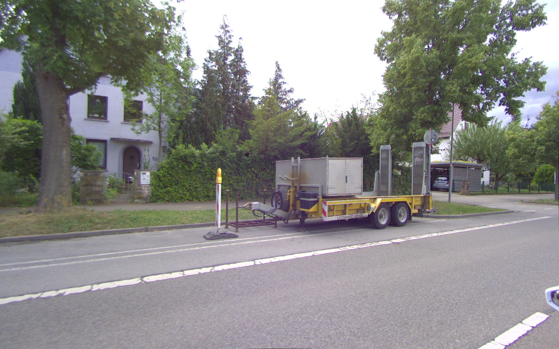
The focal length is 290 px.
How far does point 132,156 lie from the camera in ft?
60.2

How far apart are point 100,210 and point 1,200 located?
4235 millimetres

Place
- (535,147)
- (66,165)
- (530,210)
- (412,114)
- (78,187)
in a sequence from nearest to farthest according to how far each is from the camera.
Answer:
(66,165)
(78,187)
(412,114)
(530,210)
(535,147)

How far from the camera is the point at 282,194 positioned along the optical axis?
8.76 m

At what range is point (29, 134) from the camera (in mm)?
10852

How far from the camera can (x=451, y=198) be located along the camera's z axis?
19000mm

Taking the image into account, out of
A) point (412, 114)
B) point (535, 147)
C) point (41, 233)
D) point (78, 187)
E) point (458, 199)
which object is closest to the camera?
point (41, 233)

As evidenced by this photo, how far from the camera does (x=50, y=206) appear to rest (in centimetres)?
746

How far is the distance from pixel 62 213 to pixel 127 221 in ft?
5.12

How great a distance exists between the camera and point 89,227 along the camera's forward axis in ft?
23.7

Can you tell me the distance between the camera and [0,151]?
976 centimetres

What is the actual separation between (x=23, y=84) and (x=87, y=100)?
4821 mm

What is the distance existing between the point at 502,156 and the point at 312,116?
75.9ft

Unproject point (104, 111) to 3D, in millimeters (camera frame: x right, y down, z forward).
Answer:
(-10685, -3790, 17329)

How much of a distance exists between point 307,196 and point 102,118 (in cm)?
1549

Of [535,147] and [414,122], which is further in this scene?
[535,147]

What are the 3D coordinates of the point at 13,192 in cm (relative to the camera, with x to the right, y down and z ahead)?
(-929, 54, 992)

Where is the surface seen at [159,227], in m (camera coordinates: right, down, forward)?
(-3.37, 1.34, 7.89)

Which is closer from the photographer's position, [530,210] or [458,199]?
[530,210]

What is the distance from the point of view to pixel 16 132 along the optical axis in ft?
36.1

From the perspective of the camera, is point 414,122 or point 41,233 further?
point 414,122

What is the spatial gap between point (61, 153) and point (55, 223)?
5.85 ft

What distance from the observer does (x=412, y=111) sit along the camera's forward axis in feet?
49.0
